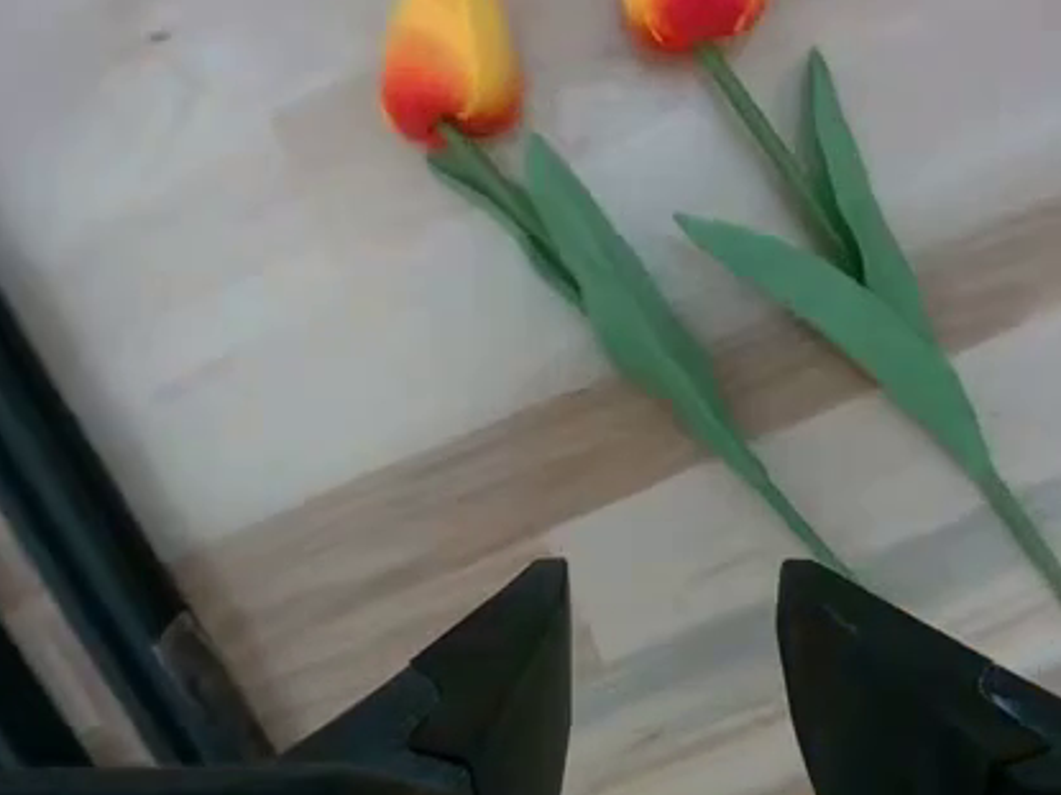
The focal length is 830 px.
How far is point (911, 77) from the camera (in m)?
0.210
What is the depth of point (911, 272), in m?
0.219
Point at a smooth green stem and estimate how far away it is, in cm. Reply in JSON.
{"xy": [990, 484], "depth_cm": 23.1}
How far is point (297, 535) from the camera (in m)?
0.240
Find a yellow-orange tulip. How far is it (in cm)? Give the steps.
Pixel: (451, 77)
Opposite edges: (384, 69), (517, 69)
Size in pixels = 517 − 384 = 133 px
Real size ≈ 3.2 cm
Distance = focal length × real size ÷ size in pixels = 830 × 3.2 ÷ 133 = 20.0 cm
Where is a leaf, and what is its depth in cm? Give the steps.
Pixel: (798, 279)
Opposite edges: (834, 343), (875, 294)
Size in pixels = √((875 − 834)² + (343 − 294)²) = 64 px
Real size ≈ 1.6 cm
Distance = focal length × real size ÷ size in pixels = 830 × 1.6 ÷ 64 = 20.8 cm
